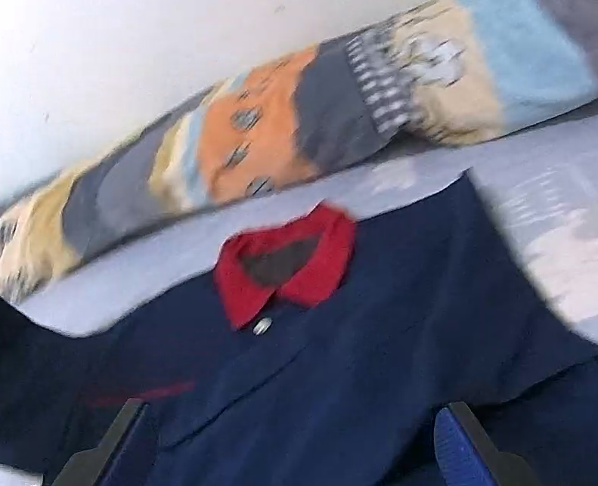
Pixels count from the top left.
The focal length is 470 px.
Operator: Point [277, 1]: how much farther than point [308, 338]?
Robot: 66.8cm
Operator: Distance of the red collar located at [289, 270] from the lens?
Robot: 50.3cm
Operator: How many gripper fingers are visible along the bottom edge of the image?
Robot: Two gripper fingers.
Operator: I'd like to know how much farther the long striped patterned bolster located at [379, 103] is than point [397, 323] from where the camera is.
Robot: 21.6cm
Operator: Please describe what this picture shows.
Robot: A dark navy garment with a red collar lies on a pale patterned bed sheet, with a long multicoloured bolster behind it against a white wall and two gripper fingers at the lower edge.
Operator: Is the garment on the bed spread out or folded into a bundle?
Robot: The garment is spread out across the bed.
